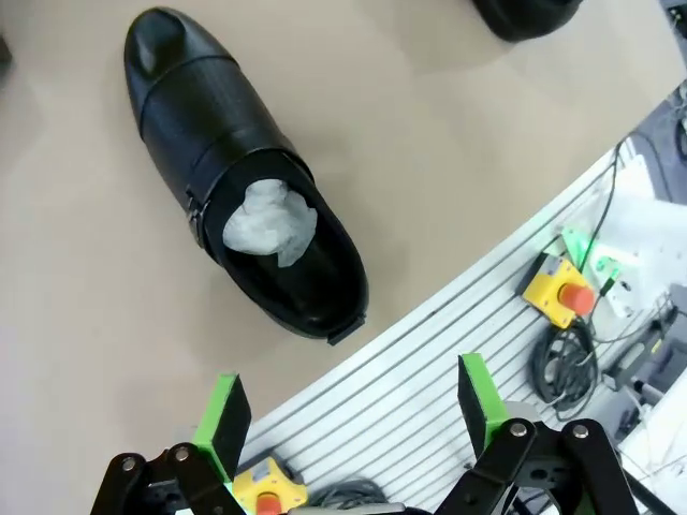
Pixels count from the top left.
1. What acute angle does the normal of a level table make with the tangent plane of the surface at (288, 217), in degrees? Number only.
73
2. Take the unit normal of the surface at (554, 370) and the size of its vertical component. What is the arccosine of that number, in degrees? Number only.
7
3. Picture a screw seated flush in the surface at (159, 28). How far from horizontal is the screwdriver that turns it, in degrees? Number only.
75
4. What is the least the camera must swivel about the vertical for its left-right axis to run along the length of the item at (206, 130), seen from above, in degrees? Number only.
59
